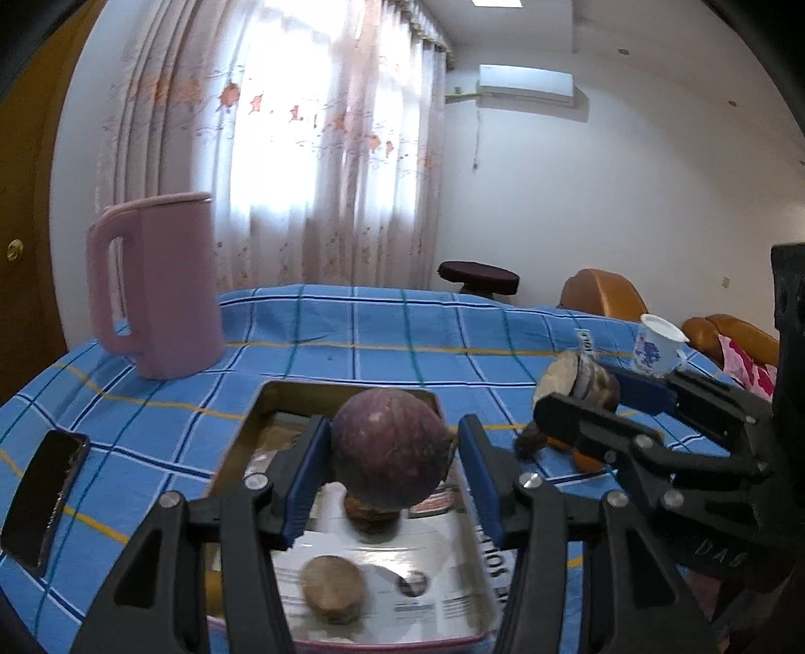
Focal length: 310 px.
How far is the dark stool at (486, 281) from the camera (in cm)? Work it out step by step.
Physical size ≈ 58.6 cm
Edge pixels: (437, 270), (518, 288)
Size in pixels = √((518 - 437)² + (288 - 270)²) = 83 px
Distance from the camera = focal length × physical size / size in pixels = 310 × 58.6 / 83 = 218.9 cm
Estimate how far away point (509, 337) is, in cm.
44.3
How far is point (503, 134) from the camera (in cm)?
201.2
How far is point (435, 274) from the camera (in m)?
2.57
